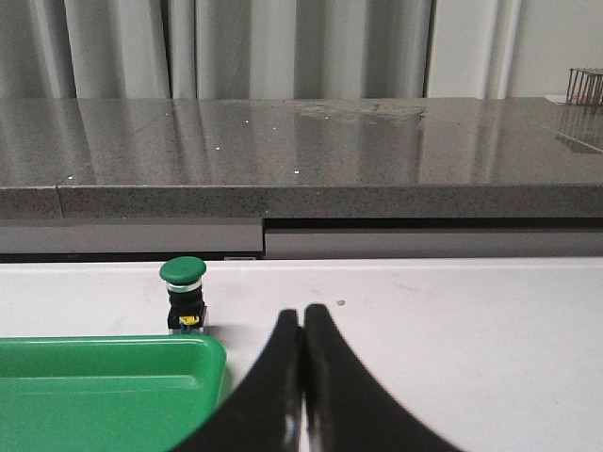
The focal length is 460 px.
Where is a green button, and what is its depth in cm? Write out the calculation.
Position in the image: (183, 270)
Edge pixels: (160, 270), (205, 270)
Span in the image = 205 − 160 = 45 px
Actual span ≈ 3.7 cm
Distance = focal length × actual span / span in the image = 460 × 3.7 / 45 = 37.8 cm
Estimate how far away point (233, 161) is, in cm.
61.2
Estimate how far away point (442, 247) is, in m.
0.57
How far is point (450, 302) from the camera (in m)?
0.49
